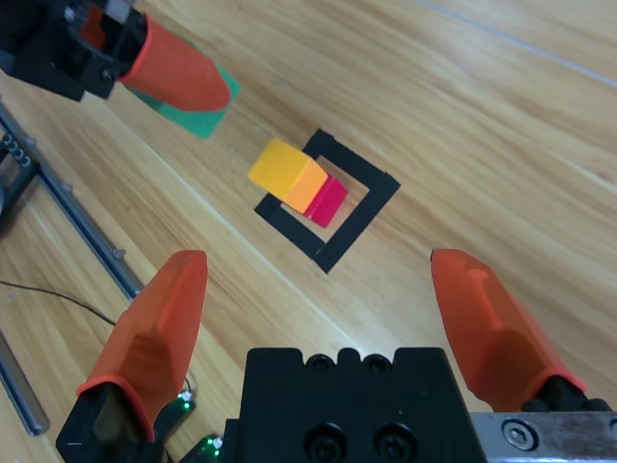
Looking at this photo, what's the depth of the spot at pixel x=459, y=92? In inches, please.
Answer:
14
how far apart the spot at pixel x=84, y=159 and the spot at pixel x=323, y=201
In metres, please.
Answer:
0.35
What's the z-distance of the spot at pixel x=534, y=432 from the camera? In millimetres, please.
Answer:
72
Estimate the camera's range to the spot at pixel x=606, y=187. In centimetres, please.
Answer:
29
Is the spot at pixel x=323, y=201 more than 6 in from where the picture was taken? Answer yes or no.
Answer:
Yes
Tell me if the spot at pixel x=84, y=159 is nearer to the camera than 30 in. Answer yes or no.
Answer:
Yes
